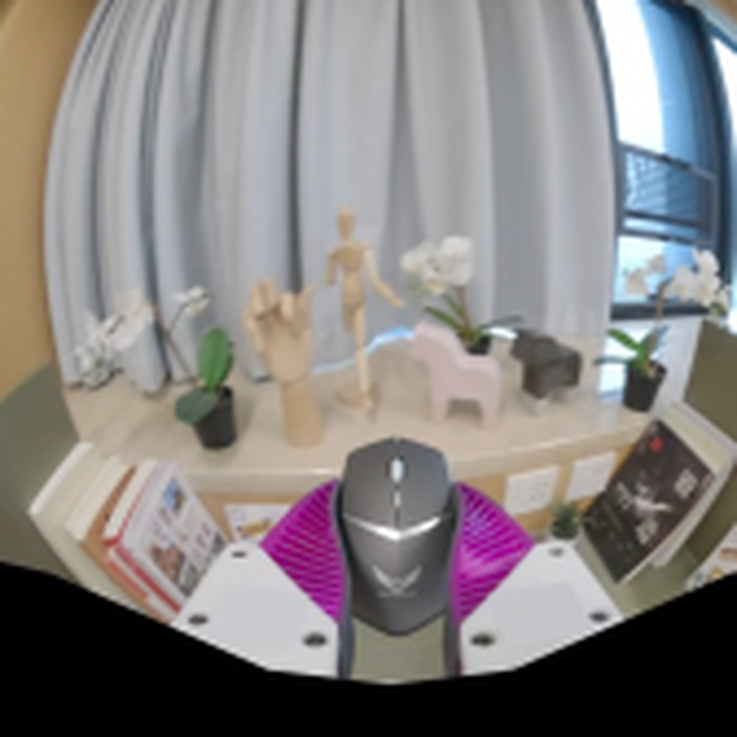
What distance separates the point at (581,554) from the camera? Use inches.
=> 21.3 in
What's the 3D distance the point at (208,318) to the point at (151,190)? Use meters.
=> 0.313 m
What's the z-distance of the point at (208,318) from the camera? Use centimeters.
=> 80.4 cm
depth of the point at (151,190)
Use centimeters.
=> 63.0 cm
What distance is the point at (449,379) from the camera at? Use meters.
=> 0.571 m
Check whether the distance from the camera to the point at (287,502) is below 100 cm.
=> yes
